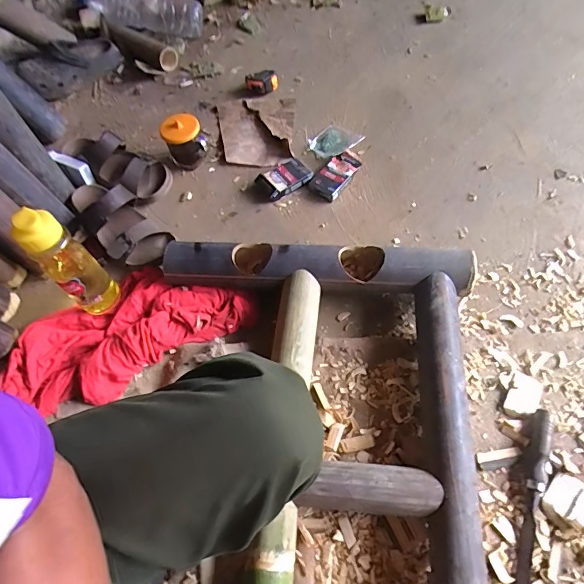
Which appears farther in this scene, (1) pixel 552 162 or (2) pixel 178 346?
(1) pixel 552 162

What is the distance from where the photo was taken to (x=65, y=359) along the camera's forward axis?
2.133 feet

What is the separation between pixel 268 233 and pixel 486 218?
412 mm

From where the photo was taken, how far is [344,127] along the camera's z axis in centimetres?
88.8

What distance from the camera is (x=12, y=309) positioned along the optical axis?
2.273 ft

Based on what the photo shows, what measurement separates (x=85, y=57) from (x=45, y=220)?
0.611 metres

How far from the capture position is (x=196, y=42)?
106.4 cm

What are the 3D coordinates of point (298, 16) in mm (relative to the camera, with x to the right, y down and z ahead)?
(17, -742, 1098)

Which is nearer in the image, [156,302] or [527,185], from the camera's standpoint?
[156,302]

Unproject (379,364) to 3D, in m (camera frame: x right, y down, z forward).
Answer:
(0.137, 0.112, 0.633)

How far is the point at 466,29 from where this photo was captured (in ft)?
3.321

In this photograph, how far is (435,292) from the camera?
0.602 m

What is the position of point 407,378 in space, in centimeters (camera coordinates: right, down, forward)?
(17.5, 13.1, 61.8)

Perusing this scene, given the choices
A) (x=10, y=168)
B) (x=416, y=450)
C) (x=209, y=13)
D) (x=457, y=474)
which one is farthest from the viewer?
(x=209, y=13)

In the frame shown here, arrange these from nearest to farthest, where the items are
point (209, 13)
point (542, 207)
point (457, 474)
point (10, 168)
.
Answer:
point (457, 474), point (10, 168), point (542, 207), point (209, 13)

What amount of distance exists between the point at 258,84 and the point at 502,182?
0.566 metres

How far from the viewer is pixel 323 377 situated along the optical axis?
2.056ft

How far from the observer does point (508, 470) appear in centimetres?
54.9

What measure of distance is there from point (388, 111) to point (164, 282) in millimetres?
611

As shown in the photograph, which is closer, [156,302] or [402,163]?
[156,302]

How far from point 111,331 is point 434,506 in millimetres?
529

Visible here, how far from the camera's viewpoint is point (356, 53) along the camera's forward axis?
100.4 cm

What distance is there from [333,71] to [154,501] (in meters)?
0.973
